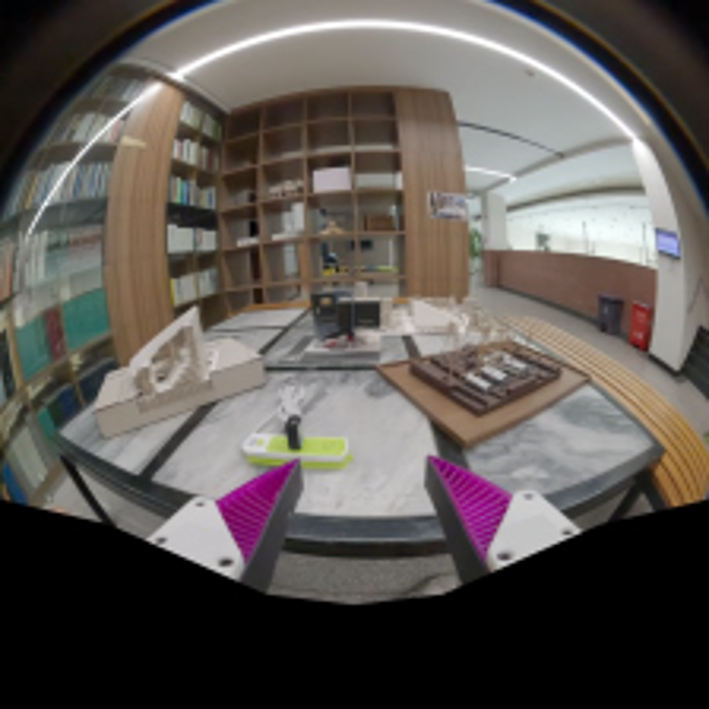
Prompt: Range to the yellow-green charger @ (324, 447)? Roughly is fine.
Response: 47 centimetres

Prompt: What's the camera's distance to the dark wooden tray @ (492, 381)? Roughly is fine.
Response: 65 centimetres

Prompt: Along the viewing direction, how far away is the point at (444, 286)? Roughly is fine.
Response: 288 centimetres

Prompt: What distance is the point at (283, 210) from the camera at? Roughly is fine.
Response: 311 centimetres

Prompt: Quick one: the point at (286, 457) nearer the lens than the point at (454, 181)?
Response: Yes

